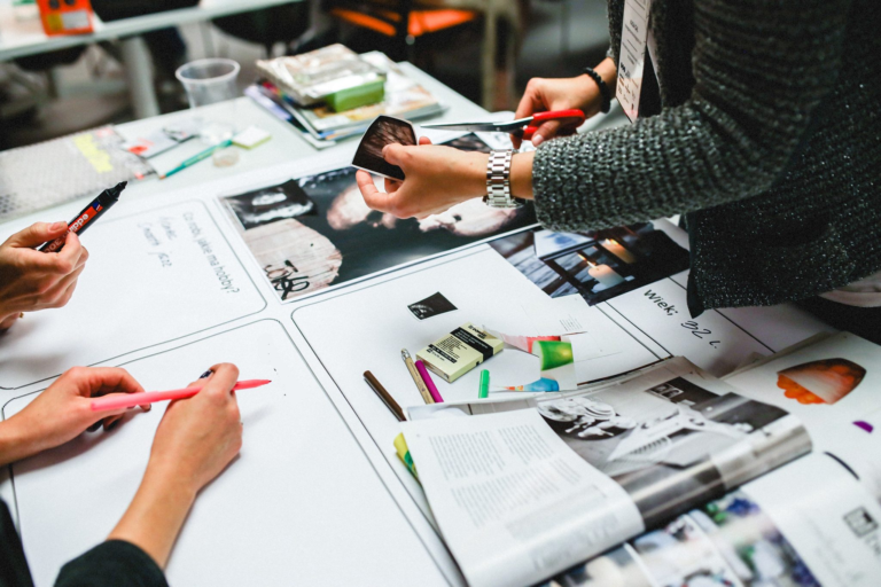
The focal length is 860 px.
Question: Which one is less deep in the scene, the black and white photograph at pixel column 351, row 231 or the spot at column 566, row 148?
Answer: The spot at column 566, row 148

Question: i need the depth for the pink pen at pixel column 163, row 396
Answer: 75.8 centimetres

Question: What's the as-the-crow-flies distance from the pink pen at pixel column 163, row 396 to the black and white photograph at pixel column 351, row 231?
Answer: 34.1 centimetres

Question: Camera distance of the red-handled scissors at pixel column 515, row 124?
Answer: 98.7 centimetres

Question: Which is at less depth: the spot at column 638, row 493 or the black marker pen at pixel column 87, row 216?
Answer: The spot at column 638, row 493

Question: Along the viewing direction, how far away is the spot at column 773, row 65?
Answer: 65.8 centimetres

